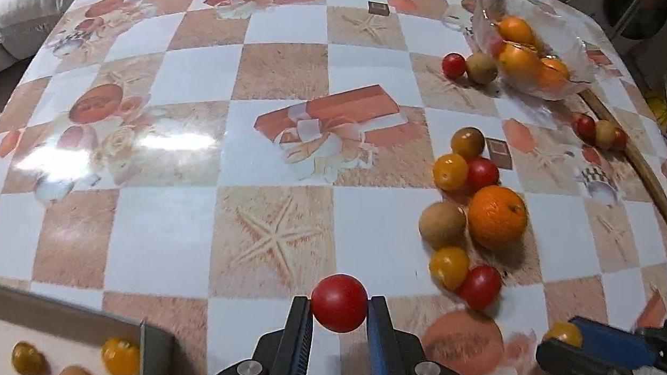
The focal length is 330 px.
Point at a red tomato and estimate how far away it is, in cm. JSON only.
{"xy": [339, 303], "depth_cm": 11.0}
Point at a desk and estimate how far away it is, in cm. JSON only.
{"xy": [175, 224], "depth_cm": 16.6}
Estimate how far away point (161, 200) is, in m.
0.17
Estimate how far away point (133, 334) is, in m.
0.12
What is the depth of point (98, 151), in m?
0.18
